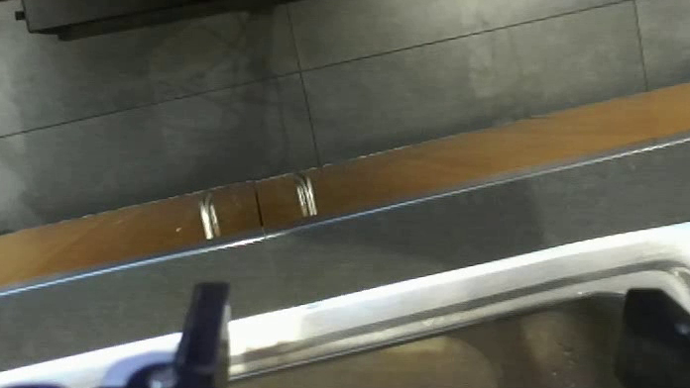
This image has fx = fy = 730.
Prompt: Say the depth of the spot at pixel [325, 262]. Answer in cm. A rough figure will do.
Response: 47

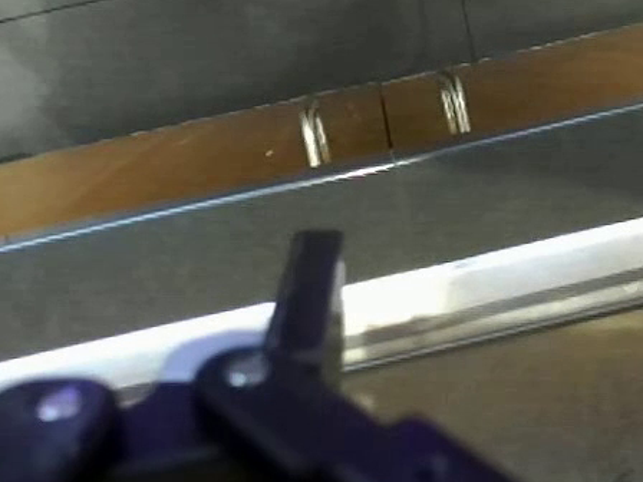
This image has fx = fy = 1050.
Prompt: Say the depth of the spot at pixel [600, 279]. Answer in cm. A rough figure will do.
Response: 46

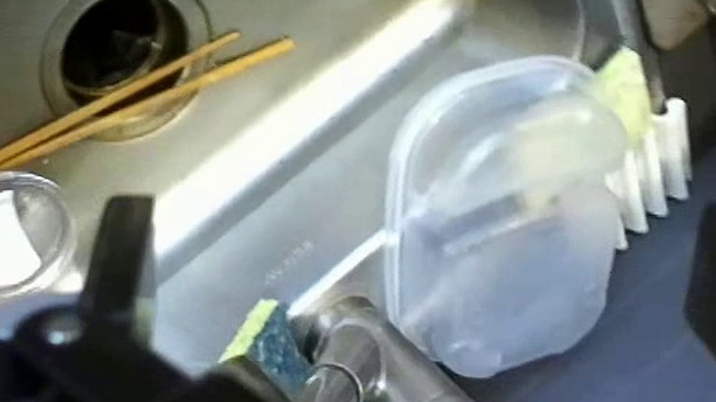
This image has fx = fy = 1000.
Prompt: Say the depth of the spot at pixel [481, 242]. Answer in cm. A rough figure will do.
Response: 59

